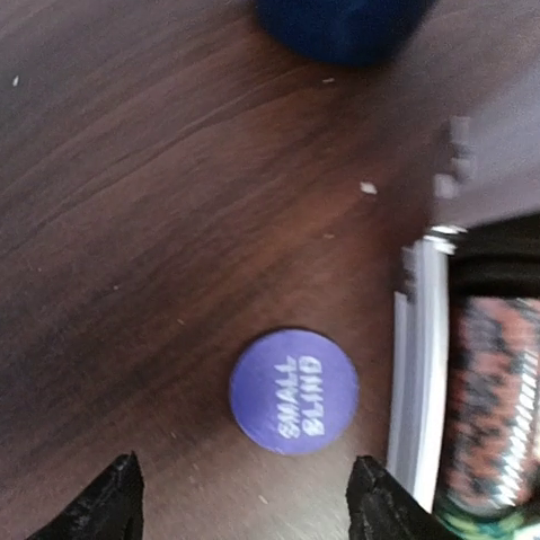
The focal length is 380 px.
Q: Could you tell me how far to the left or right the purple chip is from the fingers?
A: 1.8 cm to the right.
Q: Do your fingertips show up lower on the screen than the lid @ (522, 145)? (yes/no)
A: Yes.
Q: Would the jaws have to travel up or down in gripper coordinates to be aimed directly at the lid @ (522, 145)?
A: Up.
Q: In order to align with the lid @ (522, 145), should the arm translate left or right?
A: Right.
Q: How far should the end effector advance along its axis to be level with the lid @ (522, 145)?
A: Around 0.9 cm.
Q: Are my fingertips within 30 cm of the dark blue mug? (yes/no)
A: Yes.
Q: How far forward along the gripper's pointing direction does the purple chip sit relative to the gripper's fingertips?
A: Around 4.5 cm.
